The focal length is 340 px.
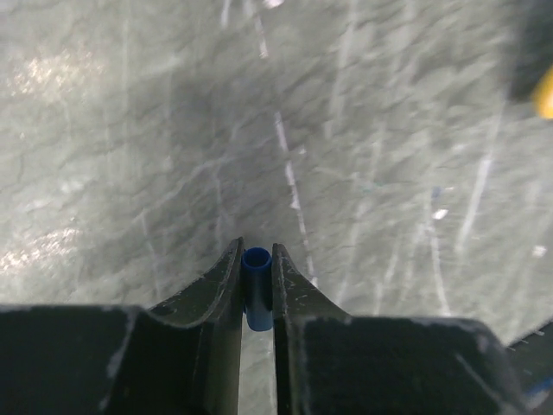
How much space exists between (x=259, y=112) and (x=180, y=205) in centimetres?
5.1

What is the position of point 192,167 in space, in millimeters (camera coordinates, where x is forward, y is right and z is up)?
(138, -34, 17)

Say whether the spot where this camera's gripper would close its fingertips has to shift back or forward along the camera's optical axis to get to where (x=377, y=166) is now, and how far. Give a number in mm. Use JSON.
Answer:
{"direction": "forward", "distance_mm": 20}

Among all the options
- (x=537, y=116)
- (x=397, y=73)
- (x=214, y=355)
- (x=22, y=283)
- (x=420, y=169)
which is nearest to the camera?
(x=214, y=355)

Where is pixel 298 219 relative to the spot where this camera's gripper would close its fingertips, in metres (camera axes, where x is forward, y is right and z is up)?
(0.013, 0.017, 0.013)

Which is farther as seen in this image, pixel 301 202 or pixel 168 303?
pixel 301 202

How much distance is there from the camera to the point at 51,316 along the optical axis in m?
0.034

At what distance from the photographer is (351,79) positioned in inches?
5.99

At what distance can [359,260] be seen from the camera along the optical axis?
18.2cm

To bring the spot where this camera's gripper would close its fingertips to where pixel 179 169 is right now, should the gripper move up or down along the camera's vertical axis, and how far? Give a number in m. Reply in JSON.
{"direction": "up", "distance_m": 0.034}

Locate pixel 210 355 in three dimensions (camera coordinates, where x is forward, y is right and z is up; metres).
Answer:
(0.063, -0.012, -0.027)

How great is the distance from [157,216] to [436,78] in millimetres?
149

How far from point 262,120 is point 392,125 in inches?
2.67

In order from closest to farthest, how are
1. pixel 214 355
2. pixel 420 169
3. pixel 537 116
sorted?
pixel 214 355
pixel 420 169
pixel 537 116

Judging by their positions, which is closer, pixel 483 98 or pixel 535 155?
pixel 483 98

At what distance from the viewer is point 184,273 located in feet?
0.490

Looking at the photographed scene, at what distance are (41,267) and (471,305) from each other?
0.815 feet

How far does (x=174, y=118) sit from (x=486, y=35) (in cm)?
16.2

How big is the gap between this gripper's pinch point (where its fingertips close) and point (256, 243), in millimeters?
9

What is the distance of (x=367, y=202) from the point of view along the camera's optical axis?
17.4cm

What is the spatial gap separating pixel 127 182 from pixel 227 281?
0.210ft

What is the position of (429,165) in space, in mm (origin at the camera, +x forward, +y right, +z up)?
(181, 83, 24)

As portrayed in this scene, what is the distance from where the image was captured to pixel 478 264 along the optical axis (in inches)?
8.62

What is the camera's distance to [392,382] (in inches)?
1.17

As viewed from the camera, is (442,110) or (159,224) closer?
(159,224)

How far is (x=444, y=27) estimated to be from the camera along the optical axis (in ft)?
0.530

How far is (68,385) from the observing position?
0.030 m
